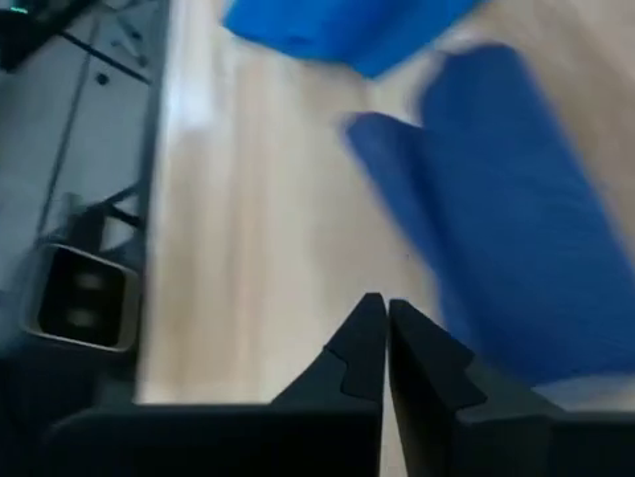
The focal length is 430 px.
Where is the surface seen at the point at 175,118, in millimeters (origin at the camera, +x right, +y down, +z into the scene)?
(-92, -78, 286)

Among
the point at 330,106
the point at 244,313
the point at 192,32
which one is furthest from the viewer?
the point at 192,32

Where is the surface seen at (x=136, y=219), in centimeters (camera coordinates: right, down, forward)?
(-10.6, -1.1, 25.9)

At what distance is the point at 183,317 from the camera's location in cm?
20.1

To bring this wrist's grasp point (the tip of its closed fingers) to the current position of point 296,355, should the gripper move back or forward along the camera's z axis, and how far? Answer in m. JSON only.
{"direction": "forward", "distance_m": 0.052}

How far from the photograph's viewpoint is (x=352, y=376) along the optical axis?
6.5cm

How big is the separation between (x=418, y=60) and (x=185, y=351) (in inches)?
6.55

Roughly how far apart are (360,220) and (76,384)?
0.484ft

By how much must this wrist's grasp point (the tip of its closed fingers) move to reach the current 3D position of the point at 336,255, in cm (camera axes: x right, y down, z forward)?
(-1.1, -1.2, 6.2)

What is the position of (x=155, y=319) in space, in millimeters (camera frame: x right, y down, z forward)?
(-77, 39, 211)

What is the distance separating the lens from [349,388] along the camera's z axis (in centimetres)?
6.2

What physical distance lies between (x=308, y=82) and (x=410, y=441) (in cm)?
19.1

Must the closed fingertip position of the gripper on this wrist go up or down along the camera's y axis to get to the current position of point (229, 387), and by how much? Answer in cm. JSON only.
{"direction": "down", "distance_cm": 3.9}

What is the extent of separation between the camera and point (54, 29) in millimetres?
518

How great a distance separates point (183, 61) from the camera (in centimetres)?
31.6

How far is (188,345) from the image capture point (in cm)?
19.2

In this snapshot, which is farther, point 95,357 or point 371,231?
point 95,357

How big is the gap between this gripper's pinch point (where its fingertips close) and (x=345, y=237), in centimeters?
6.7

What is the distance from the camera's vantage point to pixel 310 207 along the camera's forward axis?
0.189m

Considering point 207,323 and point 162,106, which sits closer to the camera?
point 207,323

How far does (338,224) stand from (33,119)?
11.093ft

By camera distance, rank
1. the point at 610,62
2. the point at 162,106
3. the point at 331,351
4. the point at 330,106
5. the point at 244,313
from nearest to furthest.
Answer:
the point at 331,351
the point at 610,62
the point at 244,313
the point at 330,106
the point at 162,106

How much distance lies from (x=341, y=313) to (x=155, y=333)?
0.100m

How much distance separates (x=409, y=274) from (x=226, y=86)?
0.183 m

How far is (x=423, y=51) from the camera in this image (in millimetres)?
192

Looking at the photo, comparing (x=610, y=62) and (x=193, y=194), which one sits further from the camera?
(x=193, y=194)

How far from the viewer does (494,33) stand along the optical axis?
17.5 cm
